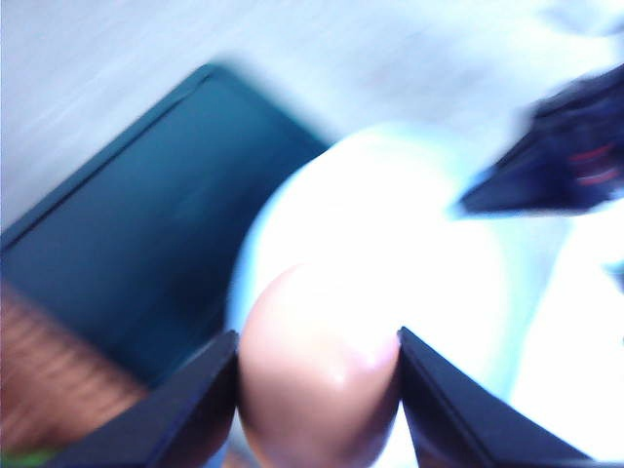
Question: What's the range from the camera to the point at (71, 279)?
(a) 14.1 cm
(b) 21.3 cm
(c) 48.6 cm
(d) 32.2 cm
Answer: d

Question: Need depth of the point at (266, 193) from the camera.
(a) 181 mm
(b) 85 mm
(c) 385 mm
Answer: c

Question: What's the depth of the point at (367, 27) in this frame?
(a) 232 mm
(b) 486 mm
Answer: b

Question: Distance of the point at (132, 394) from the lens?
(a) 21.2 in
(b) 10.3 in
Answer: b

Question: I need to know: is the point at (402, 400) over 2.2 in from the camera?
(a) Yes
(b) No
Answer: a

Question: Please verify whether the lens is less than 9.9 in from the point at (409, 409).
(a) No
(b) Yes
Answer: b

